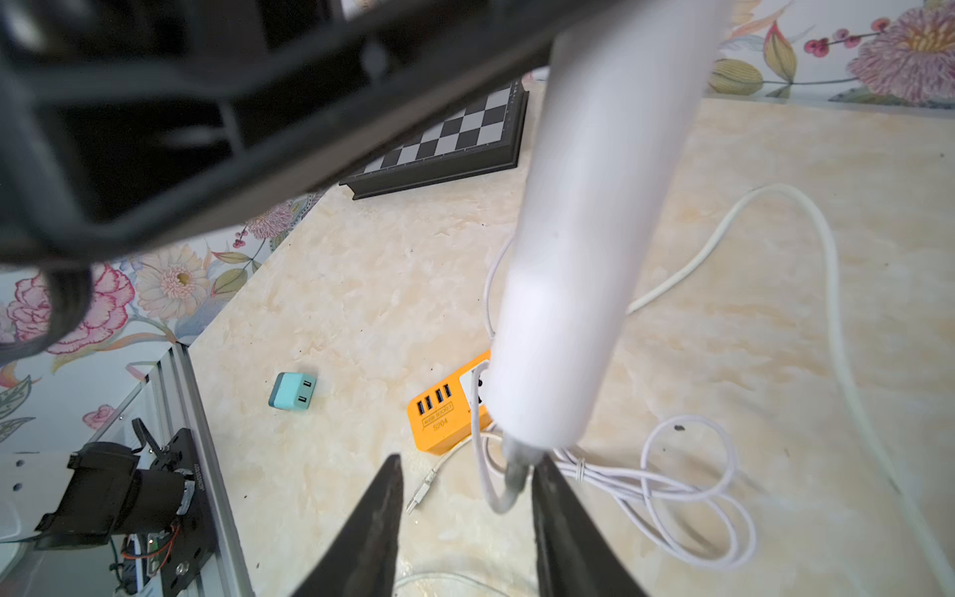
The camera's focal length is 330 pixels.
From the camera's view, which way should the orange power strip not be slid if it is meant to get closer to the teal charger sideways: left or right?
Right.
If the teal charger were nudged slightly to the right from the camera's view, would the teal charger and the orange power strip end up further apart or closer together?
Closer together.
